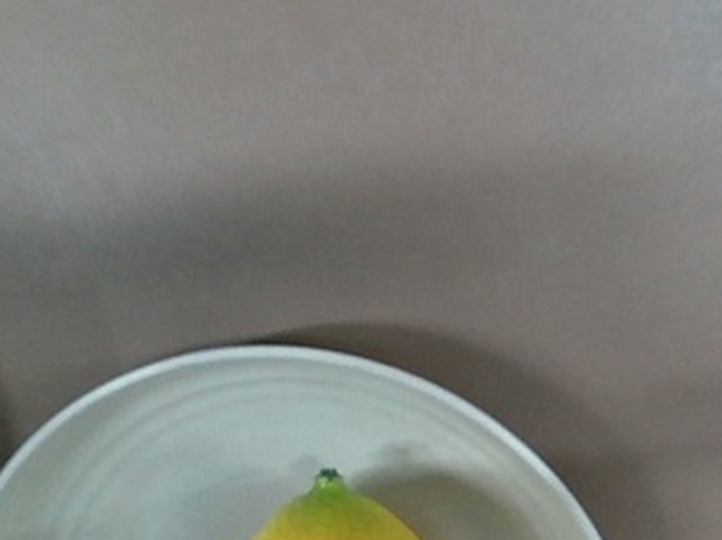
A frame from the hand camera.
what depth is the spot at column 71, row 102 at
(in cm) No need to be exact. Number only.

28

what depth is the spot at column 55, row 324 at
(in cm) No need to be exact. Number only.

29

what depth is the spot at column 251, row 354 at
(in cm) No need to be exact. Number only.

26

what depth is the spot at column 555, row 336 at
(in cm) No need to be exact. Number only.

26

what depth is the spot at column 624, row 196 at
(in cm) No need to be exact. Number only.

25

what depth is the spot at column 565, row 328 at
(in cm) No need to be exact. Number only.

26

